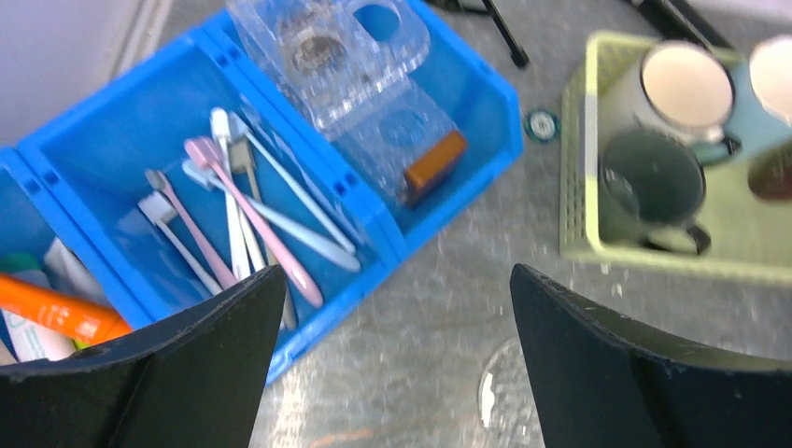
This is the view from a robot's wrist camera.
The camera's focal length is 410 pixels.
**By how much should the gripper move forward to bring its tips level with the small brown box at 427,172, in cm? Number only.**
16.2

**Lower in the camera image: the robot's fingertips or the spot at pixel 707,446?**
the spot at pixel 707,446

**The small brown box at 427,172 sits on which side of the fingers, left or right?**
right

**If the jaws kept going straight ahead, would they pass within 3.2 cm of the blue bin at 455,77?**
no

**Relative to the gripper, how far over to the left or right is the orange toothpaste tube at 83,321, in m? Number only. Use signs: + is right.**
-0.232

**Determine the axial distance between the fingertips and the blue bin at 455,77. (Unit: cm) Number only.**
23.5

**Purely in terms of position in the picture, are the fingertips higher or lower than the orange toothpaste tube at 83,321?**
higher

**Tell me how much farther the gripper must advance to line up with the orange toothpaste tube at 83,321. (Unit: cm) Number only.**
5.3

